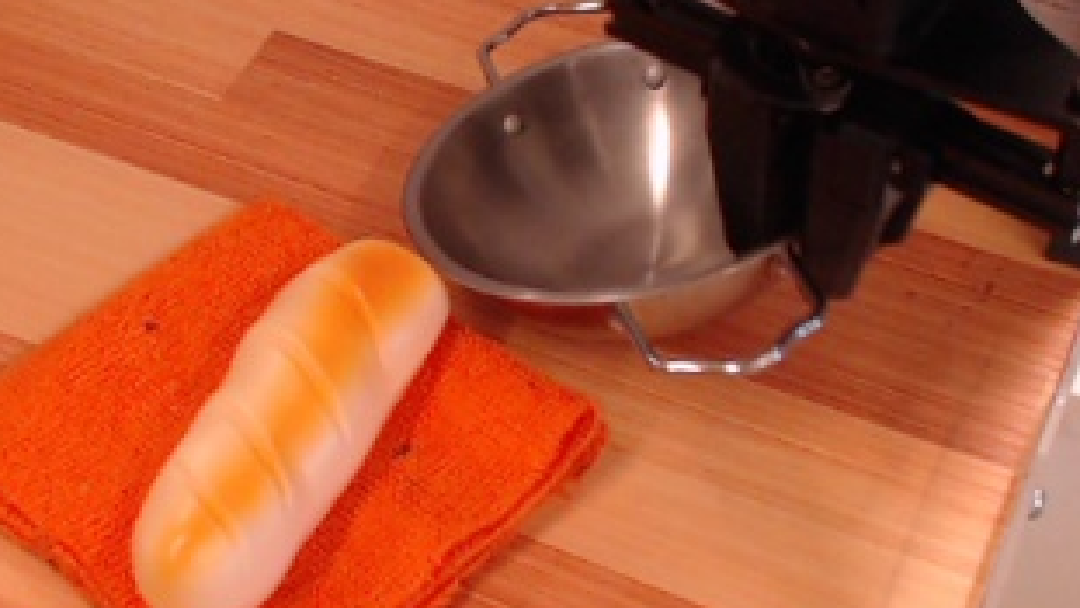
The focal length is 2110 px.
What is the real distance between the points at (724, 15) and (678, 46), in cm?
1.1
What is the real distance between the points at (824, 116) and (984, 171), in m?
0.03
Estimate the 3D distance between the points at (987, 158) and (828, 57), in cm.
3.4
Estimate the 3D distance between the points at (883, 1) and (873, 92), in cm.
3.3
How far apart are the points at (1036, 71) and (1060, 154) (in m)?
0.01
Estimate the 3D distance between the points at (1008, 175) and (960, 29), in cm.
2.8
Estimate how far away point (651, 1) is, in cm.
42.1
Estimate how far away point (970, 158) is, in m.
0.38
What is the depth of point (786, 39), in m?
0.39
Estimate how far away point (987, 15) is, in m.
0.38
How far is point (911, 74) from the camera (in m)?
0.37
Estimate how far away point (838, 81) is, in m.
0.40
